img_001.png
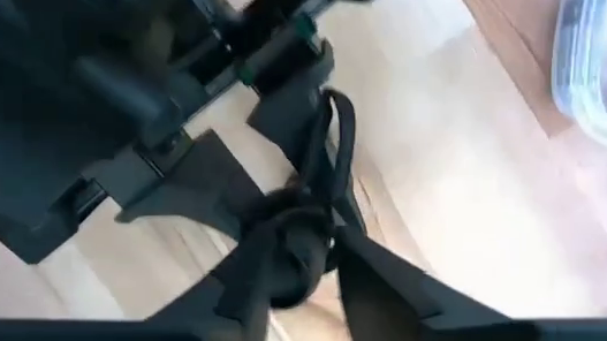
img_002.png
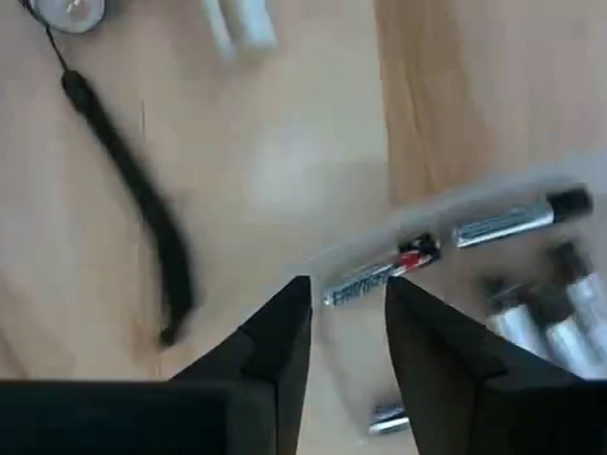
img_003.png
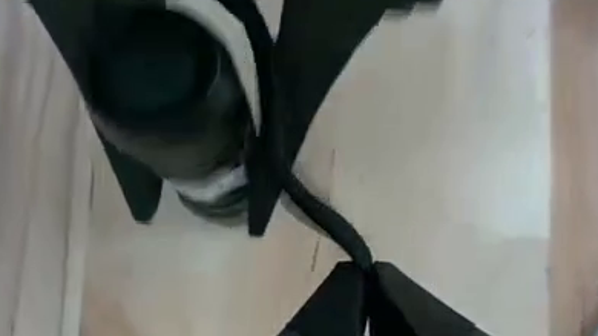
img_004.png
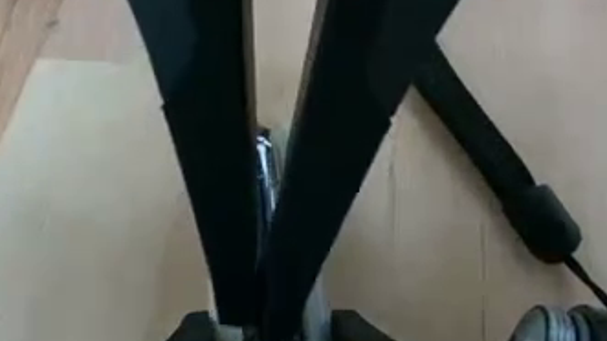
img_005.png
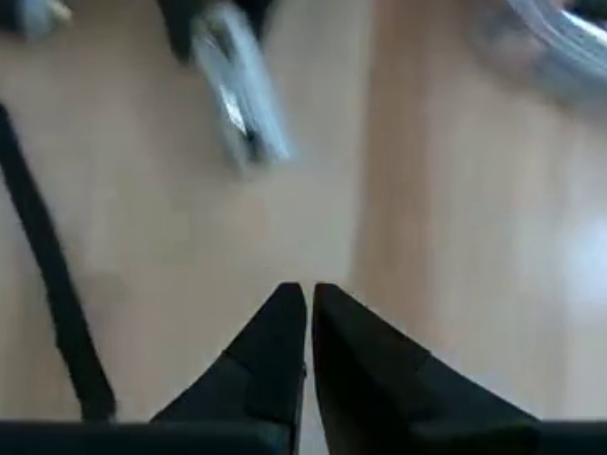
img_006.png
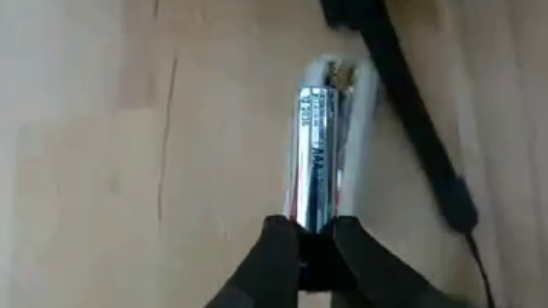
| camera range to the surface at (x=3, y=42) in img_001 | 7 centimeters |
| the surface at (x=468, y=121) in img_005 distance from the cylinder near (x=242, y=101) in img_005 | 9 centimeters |
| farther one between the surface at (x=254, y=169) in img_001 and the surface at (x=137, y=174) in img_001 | the surface at (x=254, y=169) in img_001 |
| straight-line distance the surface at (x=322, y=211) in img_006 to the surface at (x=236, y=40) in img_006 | 8 centimeters |
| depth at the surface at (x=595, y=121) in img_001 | 20 centimeters |
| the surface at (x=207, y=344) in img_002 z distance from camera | 17 centimeters |
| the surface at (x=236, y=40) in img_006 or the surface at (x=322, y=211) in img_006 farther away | the surface at (x=236, y=40) in img_006 |
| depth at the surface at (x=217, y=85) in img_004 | 8 centimeters |
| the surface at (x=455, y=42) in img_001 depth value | 20 centimeters |
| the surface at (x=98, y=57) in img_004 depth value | 15 centimeters |
